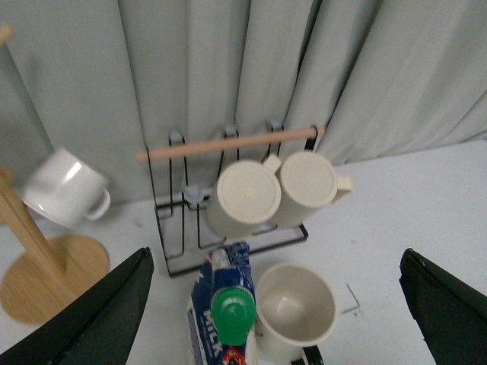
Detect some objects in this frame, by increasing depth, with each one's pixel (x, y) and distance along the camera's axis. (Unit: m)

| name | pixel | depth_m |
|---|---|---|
| white mug | [64, 189] | 0.321 |
| white mug | [246, 195] | 0.340 |
| white mug | [308, 182] | 0.367 |
| wooden mug tree | [50, 275] | 0.382 |
| white mug | [297, 307] | 0.414 |
| black wire dish rack | [186, 236] | 0.477 |

